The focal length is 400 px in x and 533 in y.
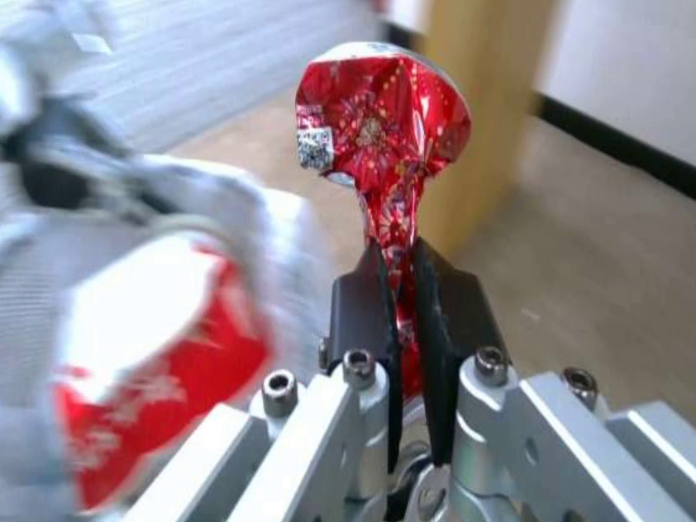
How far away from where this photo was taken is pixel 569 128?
0.947 metres

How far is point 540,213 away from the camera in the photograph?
2.516 feet

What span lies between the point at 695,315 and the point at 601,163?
34.3 centimetres

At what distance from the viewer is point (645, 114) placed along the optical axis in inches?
33.08

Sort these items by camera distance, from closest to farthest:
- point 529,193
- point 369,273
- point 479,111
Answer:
point 369,273
point 479,111
point 529,193

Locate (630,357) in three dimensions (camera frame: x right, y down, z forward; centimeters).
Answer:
(42.3, 10.8, 57.6)

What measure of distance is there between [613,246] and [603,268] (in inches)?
2.46

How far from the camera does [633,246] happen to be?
715mm

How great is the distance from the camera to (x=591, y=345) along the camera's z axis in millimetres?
591

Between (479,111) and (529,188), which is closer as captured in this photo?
(479,111)

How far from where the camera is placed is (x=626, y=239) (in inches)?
28.64

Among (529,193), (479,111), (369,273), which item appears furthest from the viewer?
(529,193)

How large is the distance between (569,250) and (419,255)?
689mm

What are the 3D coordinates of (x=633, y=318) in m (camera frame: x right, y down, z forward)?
(0.457, 0.069, 0.616)

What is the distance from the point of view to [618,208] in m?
0.780

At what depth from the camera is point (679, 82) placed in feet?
2.553

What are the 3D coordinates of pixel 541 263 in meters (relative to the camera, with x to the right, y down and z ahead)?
(0.340, 0.004, 0.689)

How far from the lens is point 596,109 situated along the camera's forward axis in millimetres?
906

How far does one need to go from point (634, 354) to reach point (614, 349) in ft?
0.094

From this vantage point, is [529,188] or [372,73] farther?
[529,188]

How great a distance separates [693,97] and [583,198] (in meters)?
0.260

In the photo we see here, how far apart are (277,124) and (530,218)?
568 millimetres

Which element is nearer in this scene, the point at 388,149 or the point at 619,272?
the point at 388,149
